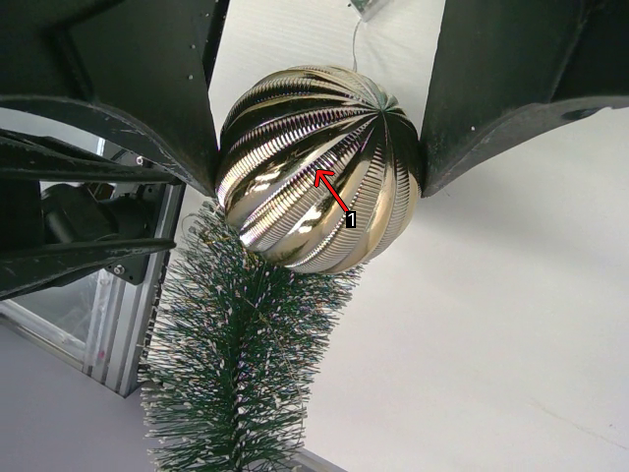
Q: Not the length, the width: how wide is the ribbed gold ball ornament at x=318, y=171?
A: 68 millimeters
